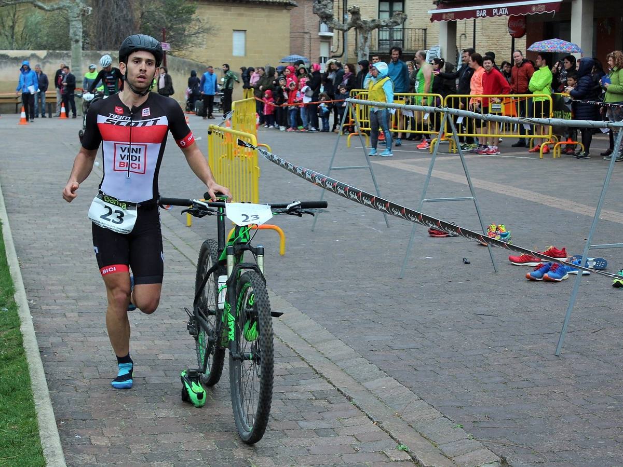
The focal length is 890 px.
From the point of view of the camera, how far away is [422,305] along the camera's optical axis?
23.4ft

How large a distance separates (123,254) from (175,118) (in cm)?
83

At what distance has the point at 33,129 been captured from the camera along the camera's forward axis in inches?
1061

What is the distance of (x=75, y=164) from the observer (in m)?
5.14

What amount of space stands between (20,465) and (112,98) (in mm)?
2068

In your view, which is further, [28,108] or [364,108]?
[28,108]

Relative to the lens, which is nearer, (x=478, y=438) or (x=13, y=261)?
(x=478, y=438)

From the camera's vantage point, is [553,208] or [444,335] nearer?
[444,335]

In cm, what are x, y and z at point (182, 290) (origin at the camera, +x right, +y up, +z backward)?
(-112, -49, -771)

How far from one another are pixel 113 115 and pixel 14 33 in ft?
166

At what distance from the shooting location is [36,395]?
4768 millimetres

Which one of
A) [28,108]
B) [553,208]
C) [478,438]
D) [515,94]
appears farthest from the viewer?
[28,108]

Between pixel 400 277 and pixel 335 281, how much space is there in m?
0.60

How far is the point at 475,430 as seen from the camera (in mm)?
4600

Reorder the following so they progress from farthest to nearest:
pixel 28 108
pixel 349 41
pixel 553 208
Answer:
pixel 349 41 > pixel 28 108 > pixel 553 208

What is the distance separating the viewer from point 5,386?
4952mm

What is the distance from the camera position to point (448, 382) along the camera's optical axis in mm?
5358

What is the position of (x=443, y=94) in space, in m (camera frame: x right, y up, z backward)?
(2.91, 3.08, -19.68)

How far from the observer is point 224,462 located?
4239 mm

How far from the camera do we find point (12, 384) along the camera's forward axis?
4.99 m

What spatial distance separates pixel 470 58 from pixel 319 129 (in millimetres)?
7411

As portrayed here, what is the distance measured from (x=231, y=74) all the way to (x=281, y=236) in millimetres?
20373

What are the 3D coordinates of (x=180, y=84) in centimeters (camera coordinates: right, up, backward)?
(-587, 669, -3998)
